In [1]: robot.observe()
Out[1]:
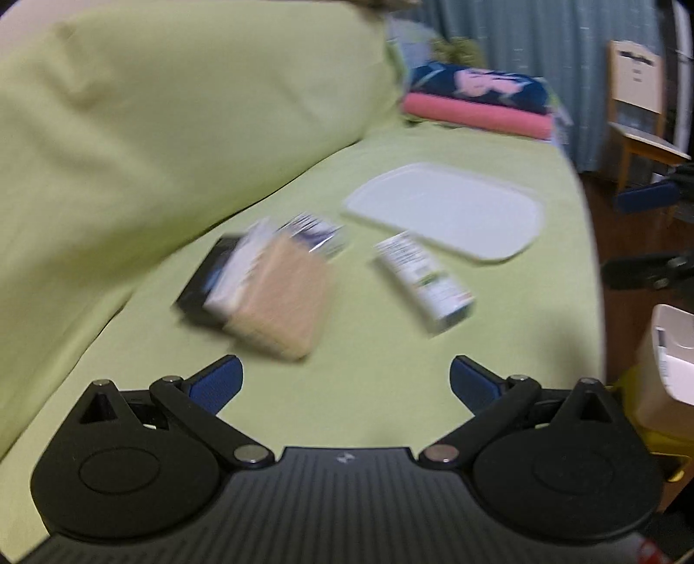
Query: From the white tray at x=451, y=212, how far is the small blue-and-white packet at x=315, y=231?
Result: 200 mm
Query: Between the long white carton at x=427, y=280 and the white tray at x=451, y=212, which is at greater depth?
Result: the white tray
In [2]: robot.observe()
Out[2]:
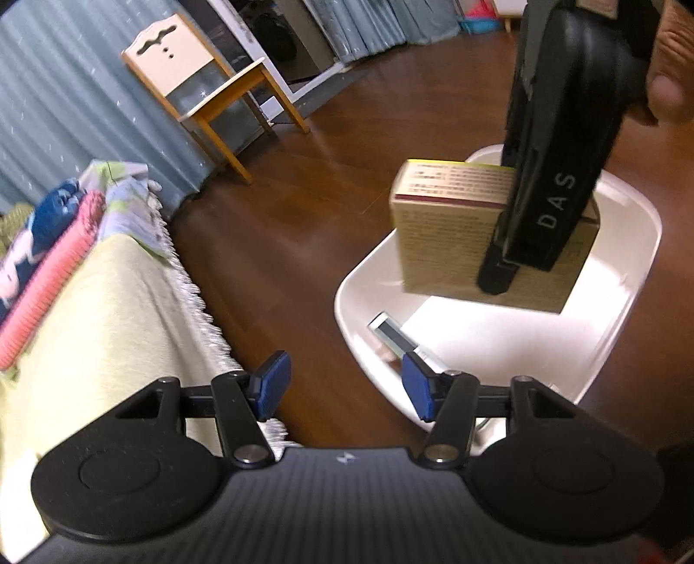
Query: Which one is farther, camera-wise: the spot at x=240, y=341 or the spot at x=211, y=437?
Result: the spot at x=240, y=341
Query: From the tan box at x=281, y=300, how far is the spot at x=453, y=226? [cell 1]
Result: 260 mm
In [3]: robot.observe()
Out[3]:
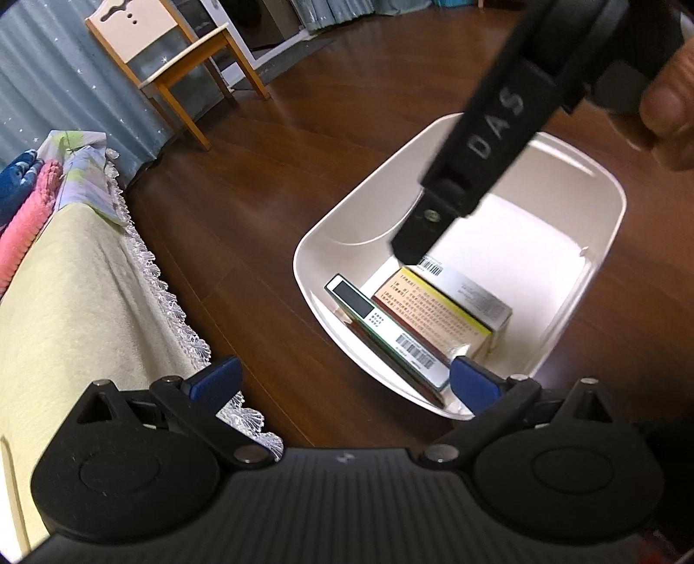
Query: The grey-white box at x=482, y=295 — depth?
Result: 266 mm
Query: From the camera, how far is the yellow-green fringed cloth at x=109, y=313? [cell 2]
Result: 316 mm
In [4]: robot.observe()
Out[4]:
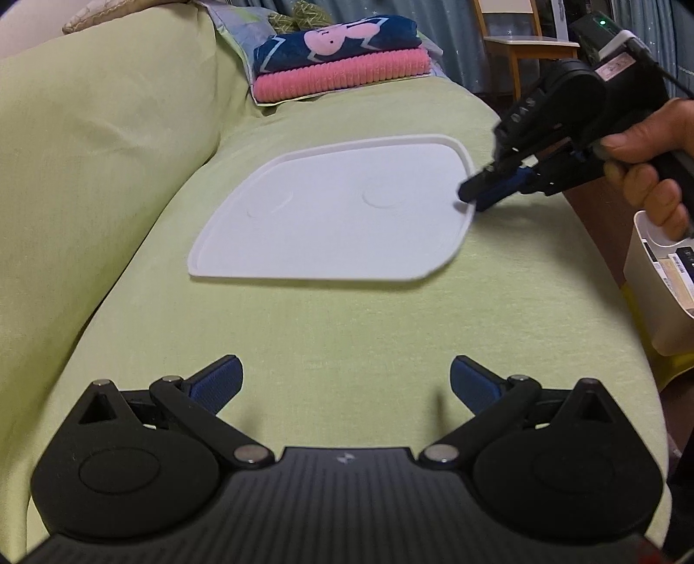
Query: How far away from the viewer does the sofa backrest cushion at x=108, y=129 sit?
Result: 417 mm
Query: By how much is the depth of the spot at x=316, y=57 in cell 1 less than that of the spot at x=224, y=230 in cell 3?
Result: 246 mm
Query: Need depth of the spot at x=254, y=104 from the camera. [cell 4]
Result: 837 mm
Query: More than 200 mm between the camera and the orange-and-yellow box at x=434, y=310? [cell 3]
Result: yes
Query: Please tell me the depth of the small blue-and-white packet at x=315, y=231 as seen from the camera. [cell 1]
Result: 407 mm
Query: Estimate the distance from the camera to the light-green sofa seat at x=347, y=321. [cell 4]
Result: 221 mm
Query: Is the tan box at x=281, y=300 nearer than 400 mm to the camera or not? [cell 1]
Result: yes
